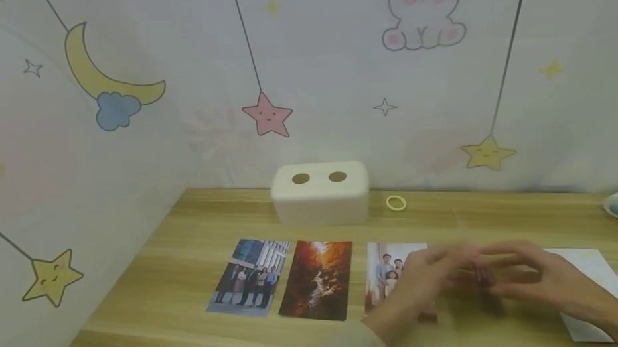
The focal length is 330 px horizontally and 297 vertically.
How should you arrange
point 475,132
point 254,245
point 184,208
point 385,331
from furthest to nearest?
1. point 184,208
2. point 254,245
3. point 475,132
4. point 385,331

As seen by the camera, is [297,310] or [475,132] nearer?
[297,310]

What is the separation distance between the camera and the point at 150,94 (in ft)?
2.063

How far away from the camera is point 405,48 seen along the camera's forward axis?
1.580ft

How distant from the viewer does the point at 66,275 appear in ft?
1.685

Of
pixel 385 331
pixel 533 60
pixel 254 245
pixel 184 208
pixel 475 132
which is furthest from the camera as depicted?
pixel 184 208

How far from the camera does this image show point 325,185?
1.961ft

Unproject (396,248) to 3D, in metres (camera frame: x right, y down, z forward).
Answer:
(0.152, 0.145, 0.559)

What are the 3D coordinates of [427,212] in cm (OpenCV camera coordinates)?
(22.4, 8.3, 60.6)

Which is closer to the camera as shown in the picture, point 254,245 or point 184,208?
point 254,245

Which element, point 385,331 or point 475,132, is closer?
point 385,331

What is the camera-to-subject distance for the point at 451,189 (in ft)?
2.136

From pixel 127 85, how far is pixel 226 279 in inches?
17.02

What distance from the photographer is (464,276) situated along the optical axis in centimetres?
47.8

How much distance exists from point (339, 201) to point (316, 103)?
0.657ft

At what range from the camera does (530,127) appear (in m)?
0.515

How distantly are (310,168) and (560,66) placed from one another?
429mm

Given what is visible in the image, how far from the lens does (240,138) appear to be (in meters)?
0.675

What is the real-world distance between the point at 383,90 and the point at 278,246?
1.181 feet

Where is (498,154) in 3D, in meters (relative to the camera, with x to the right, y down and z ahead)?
(0.342, -0.038, 0.570)

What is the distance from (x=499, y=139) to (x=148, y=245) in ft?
2.240

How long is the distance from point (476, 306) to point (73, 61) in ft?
2.417

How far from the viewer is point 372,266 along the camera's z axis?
536 mm
